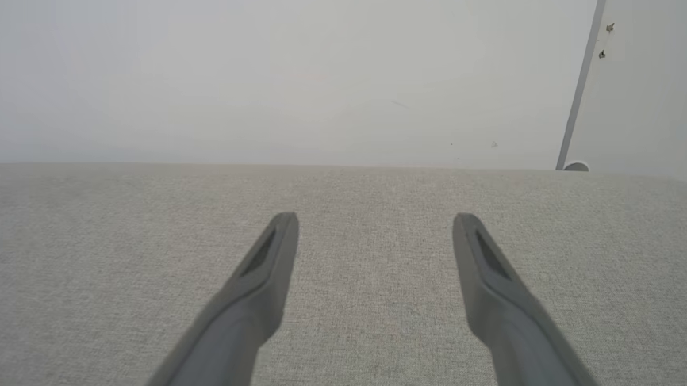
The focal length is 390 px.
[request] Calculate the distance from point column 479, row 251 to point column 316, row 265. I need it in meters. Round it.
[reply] Around 0.21 m, point to point.
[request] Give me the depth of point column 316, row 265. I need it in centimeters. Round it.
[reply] 29 cm or so.
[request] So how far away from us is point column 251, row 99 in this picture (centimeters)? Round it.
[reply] Point column 251, row 99 sits about 58 cm away.
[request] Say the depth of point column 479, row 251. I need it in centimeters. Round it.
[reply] 9 cm, roughly.
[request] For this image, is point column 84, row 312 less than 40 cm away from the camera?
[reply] Yes.
